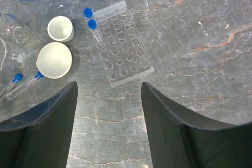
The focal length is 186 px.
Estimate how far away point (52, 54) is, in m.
0.337
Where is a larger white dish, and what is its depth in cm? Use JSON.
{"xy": [54, 59], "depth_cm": 33.7}
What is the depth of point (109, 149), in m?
0.316
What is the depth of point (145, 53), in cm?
33.7
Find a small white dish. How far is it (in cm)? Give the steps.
Pixel: (60, 28)
Opposite edges: (47, 29), (74, 29)
Size in pixels = 74 − 47 = 27 px
Actual size ≈ 4.9 cm
Depth = focal length × actual size / size in pixels = 186 × 4.9 / 27 = 33.8 cm
